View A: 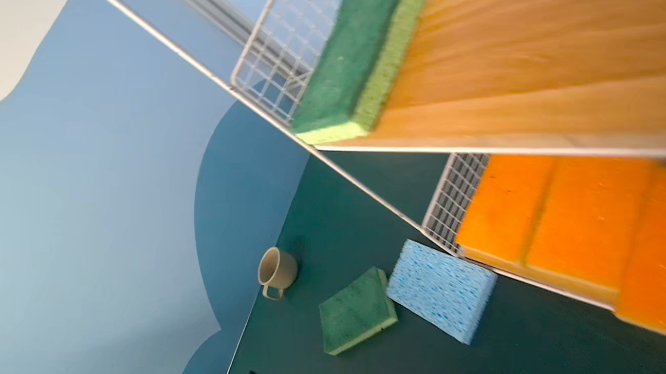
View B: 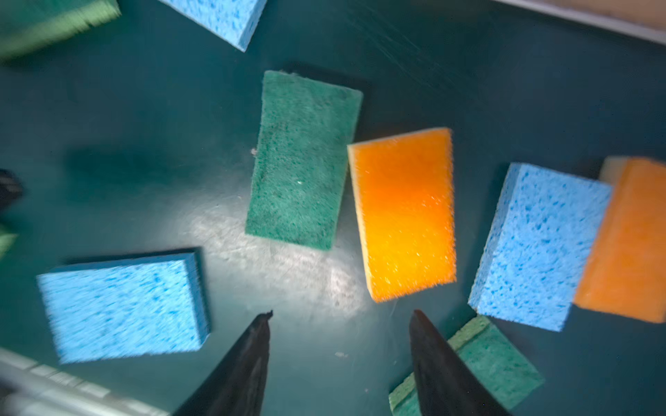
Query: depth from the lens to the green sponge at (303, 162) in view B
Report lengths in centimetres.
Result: 17.5 cm
